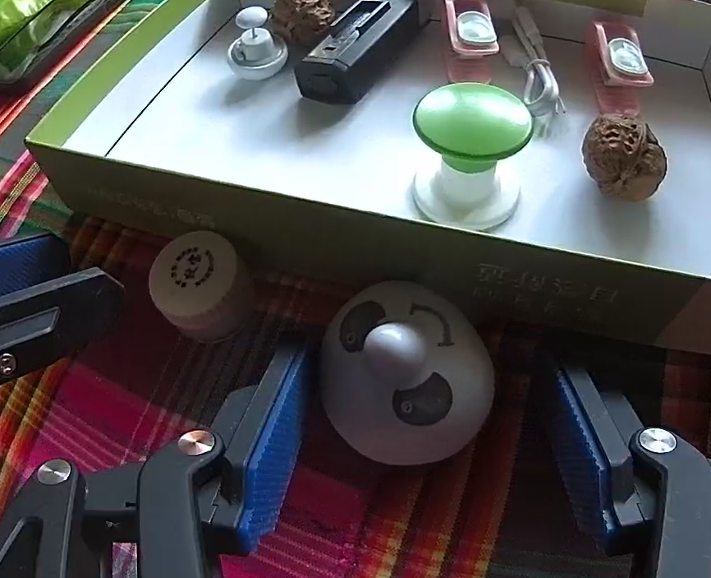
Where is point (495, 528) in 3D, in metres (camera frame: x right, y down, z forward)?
(0.030, 0.057, 0.106)

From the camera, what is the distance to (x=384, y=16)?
17.8 cm

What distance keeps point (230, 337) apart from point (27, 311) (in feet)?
0.187

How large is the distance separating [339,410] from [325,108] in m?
0.118

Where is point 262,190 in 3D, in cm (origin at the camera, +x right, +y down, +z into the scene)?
(-2.2, -2.2, 11.4)

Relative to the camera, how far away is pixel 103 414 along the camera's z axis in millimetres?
132

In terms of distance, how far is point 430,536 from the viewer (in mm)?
107

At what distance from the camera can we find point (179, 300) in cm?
12.6

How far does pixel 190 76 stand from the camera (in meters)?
0.205

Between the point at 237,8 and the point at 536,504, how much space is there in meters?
0.255

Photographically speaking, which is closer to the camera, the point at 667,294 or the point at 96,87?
the point at 667,294

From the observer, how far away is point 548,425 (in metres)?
0.106

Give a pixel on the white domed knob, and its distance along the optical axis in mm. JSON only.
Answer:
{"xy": [406, 374], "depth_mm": 103}

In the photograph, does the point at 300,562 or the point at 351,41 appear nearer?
the point at 300,562

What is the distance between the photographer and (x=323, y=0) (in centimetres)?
19.2

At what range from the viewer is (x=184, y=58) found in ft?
0.684

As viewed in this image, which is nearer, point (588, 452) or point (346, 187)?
point (588, 452)

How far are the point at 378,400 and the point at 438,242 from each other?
36 mm
